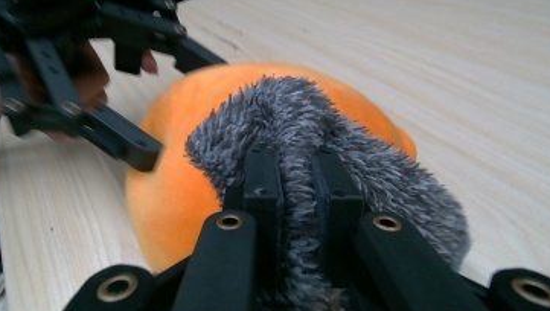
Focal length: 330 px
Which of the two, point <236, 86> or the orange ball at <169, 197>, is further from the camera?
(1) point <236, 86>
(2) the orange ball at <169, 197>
1
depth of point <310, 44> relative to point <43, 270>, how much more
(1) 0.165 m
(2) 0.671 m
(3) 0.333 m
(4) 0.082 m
1
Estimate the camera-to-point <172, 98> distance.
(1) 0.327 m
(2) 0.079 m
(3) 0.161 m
3
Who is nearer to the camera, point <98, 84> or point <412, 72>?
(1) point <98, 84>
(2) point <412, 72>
1
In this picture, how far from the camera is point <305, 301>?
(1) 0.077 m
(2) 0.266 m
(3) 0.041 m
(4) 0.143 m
1
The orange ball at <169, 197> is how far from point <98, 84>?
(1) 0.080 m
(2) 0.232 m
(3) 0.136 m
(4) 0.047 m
3
